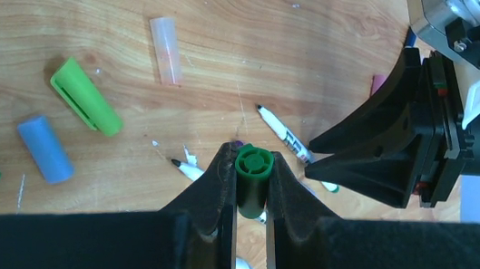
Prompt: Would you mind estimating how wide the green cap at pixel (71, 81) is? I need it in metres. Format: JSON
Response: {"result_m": 0.014}

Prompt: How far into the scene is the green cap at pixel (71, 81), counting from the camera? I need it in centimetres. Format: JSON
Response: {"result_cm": 16.3}

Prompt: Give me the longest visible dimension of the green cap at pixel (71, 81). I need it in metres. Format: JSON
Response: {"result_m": 0.040}

